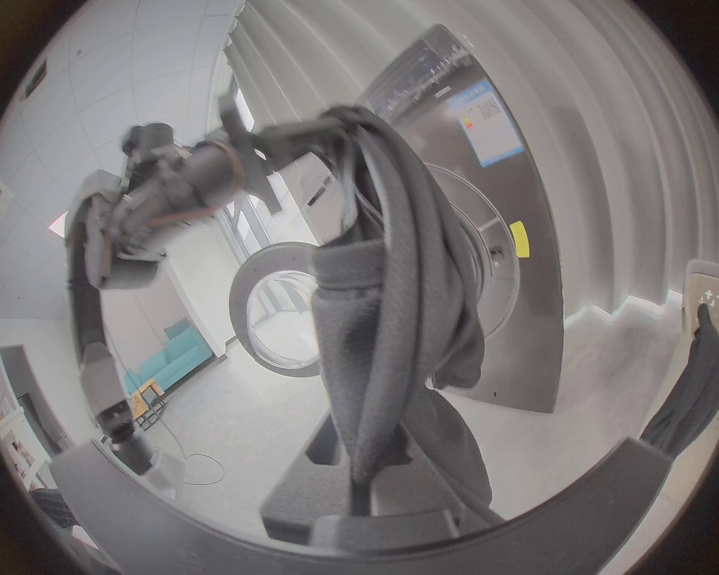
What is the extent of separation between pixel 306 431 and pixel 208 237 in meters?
3.974

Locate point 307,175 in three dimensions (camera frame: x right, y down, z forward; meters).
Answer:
(-0.150, -0.318, 0.499)

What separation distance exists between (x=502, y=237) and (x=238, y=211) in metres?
3.595

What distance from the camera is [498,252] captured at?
27.8cm

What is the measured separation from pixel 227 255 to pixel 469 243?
4164 mm

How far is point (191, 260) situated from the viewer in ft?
9.396

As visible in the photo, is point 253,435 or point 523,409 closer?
point 523,409

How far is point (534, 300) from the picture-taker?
26.0cm

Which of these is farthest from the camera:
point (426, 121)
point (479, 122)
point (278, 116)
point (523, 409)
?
point (278, 116)

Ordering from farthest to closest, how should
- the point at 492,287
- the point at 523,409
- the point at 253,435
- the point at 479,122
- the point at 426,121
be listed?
1. the point at 253,435
2. the point at 523,409
3. the point at 492,287
4. the point at 426,121
5. the point at 479,122

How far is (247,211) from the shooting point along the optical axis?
242.6 centimetres

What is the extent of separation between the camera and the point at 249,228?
2578mm

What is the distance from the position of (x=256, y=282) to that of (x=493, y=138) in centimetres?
63.4

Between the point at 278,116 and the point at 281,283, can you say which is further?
the point at 278,116

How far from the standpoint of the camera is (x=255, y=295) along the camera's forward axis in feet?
1.805

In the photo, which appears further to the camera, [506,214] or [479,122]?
[506,214]

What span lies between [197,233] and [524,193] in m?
4.514

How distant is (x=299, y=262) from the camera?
0.545 m

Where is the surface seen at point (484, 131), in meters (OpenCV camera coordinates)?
(0.171, -0.214, 0.193)

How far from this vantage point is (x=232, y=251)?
3.417 meters

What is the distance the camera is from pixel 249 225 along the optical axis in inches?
97.76

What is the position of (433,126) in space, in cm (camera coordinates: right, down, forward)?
(11.3, -24.6, 23.4)

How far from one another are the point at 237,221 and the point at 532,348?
4.072m
